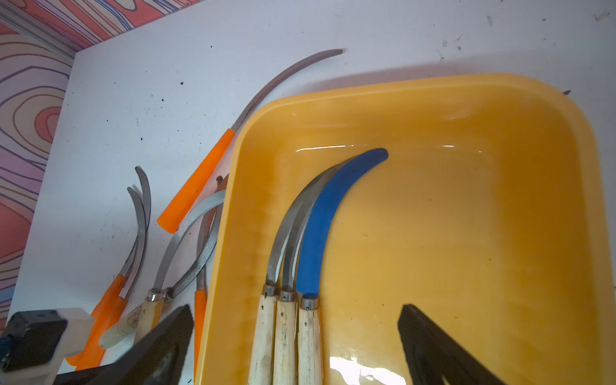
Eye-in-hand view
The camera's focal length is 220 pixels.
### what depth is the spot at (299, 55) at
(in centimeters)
30.2

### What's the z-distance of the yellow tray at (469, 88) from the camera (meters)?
0.163

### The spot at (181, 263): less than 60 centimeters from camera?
Yes

